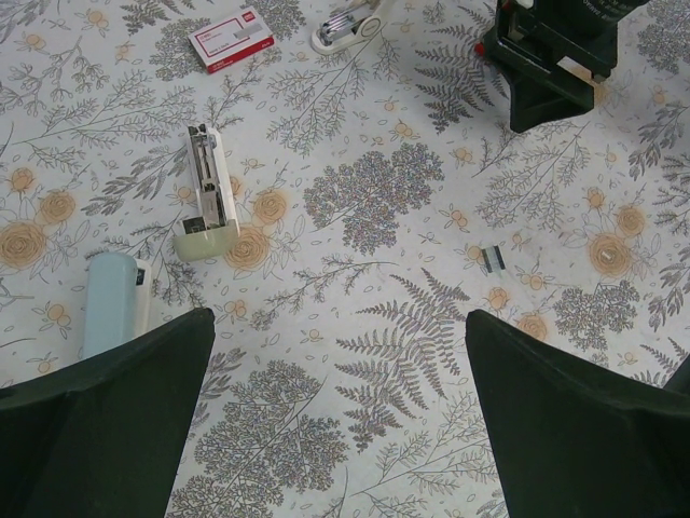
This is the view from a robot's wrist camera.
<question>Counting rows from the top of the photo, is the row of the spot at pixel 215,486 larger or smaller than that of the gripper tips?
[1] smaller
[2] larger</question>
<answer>2</answer>
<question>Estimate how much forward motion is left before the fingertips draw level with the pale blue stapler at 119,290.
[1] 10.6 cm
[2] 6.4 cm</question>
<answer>1</answer>
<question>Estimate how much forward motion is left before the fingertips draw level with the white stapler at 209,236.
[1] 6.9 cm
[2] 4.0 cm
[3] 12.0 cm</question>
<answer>3</answer>
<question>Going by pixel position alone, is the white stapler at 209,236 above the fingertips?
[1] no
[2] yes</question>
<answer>2</answer>
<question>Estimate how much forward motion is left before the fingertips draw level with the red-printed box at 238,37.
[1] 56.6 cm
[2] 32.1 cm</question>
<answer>2</answer>
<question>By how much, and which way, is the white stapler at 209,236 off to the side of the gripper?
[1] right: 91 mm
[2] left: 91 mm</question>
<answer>2</answer>
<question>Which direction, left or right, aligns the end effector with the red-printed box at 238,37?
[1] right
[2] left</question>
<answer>2</answer>
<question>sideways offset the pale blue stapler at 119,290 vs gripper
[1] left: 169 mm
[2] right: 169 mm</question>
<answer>1</answer>
